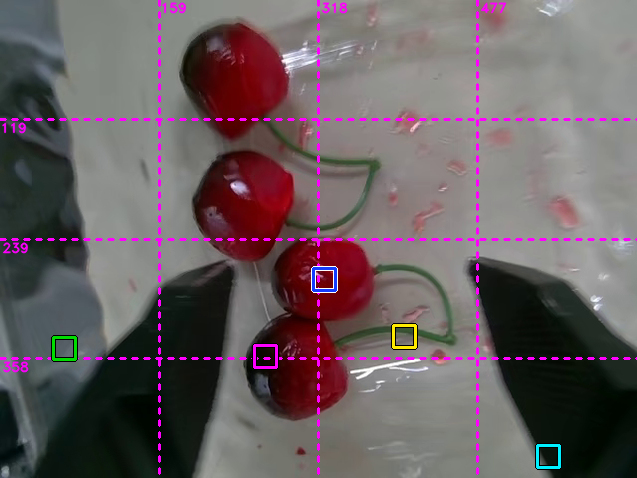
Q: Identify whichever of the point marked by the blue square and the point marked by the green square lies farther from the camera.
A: point marked by the green square
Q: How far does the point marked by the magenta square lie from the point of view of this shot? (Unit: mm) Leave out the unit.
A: 116
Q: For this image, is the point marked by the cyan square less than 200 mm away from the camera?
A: yes
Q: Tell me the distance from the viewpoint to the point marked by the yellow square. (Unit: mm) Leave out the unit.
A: 134
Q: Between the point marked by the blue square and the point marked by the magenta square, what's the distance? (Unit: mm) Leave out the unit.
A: 29
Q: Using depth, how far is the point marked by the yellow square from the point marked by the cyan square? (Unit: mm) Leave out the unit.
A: 65
